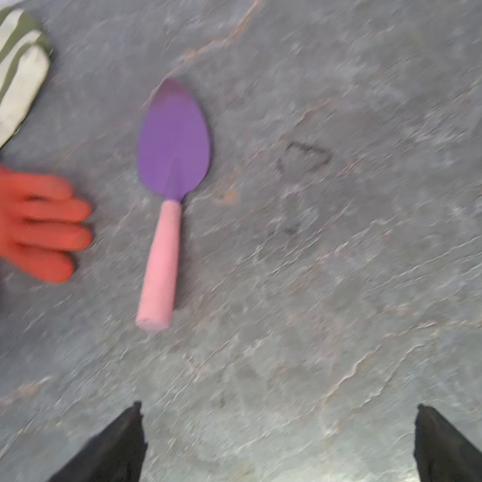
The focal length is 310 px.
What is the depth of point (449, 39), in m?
0.276
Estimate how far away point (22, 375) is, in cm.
28.2
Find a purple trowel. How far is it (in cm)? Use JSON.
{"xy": [173, 140], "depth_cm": 28.8}
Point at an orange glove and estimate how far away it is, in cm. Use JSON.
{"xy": [3, 214], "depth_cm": 28.6}
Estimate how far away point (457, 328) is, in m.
0.234
